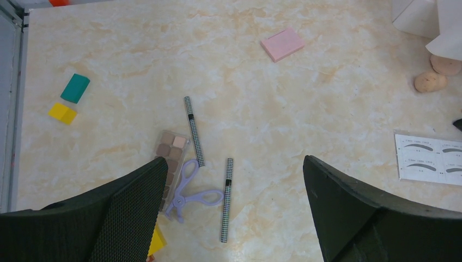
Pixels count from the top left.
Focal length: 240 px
Given the palette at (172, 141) and the yellow block at (60, 112), the object more distant from the gripper's fingertips is the yellow block.
In the image, the sideways direction away from the teal block at (79, 82) for the gripper is right.
The palette is the target; the vertical direction the teal block at (79, 82) needs to travel in the image is down.
